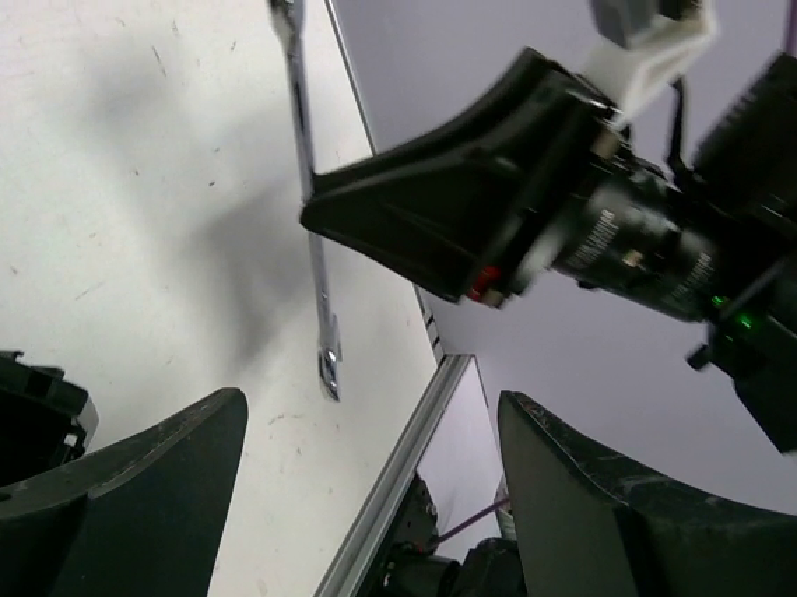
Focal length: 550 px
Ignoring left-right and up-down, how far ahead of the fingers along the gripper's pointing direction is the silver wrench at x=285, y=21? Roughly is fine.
5 inches

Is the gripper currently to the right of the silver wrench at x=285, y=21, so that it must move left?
yes

